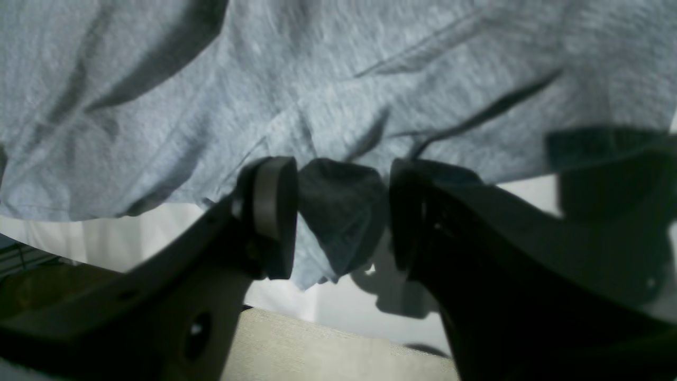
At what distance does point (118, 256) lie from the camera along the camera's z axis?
252 mm

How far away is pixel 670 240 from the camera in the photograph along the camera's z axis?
0.096 m

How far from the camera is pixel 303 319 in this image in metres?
0.178

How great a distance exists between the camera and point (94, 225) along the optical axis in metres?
0.260

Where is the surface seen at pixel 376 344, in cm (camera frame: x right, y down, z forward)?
(2.0, 8.5, 15.9)

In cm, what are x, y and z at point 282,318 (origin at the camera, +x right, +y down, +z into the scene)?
(-3.7, 8.2, 18.6)

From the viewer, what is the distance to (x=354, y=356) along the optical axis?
0.549 ft

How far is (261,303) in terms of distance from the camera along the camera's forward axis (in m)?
0.191

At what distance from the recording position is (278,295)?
0.183 meters

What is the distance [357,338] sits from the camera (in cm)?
16.5

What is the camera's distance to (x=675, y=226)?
0.094 meters
